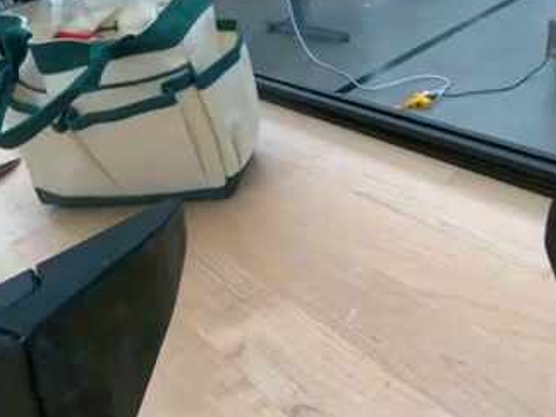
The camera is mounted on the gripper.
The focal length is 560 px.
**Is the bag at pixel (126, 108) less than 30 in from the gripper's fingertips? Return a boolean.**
true

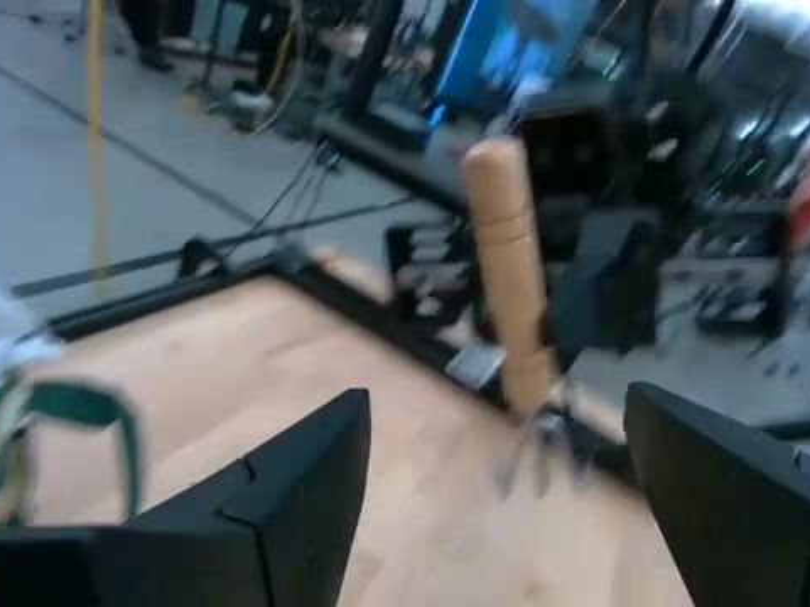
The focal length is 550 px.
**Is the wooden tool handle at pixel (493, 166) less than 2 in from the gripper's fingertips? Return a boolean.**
false

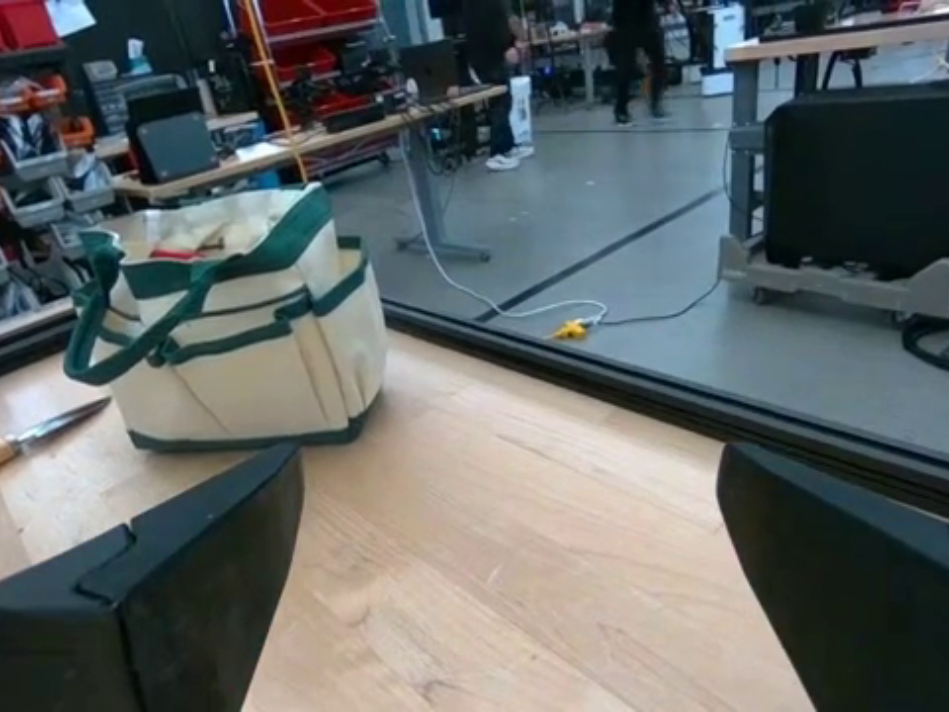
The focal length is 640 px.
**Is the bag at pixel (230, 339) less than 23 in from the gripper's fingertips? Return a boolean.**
true

